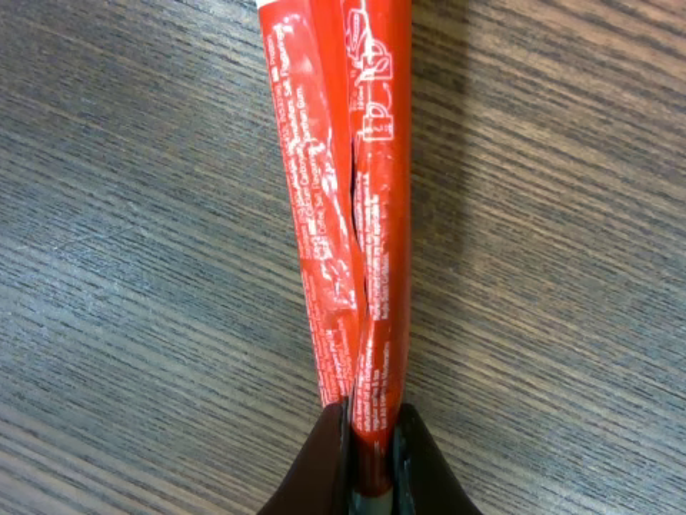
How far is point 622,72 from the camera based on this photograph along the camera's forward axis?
0.250 feet

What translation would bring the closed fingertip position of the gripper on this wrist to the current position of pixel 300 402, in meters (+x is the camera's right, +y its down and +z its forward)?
(-0.015, -0.002, 0.012)

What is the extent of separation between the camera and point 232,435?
11.3 cm

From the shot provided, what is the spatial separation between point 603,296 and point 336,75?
0.211 ft

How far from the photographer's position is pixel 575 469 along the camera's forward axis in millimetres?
96

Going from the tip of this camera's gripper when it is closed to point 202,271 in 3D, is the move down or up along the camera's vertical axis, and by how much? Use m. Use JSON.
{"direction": "up", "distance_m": 0.032}

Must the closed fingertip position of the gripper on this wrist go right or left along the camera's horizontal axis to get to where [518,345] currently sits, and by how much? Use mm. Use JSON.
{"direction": "right", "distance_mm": 30}

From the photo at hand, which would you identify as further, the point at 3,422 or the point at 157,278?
the point at 3,422

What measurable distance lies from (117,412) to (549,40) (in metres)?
0.126

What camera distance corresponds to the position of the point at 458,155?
3.37 inches

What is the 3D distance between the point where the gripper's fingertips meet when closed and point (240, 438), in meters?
0.036

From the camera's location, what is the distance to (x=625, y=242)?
0.271ft

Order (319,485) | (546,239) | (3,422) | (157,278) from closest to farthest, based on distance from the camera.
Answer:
(319,485) → (546,239) → (157,278) → (3,422)

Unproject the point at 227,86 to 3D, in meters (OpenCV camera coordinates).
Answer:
(-0.022, -0.034, 0.092)

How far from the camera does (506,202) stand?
0.086 meters

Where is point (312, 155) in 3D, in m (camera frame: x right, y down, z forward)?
(-0.005, -0.018, 0.081)

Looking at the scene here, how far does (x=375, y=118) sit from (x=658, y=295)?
6.3 centimetres

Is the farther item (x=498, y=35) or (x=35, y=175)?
(x=35, y=175)

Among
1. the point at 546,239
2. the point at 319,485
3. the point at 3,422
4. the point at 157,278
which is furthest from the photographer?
the point at 3,422

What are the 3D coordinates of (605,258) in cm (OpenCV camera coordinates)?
(5.0, 0.0, 8.4)

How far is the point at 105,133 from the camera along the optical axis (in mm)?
101

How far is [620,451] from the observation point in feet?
0.304

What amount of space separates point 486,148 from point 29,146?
9.8 centimetres

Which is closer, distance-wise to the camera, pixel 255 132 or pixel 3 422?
pixel 255 132

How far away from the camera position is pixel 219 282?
104mm

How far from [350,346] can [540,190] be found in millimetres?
46
